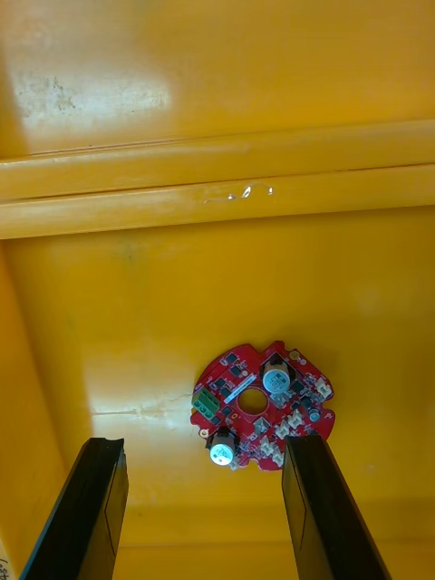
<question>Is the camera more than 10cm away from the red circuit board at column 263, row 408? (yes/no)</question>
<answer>yes</answer>
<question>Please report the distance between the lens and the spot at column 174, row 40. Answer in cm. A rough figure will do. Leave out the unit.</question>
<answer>18</answer>
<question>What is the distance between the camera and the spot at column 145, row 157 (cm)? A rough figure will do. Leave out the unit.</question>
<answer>13</answer>
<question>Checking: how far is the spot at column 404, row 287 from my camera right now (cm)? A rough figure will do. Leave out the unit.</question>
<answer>21</answer>
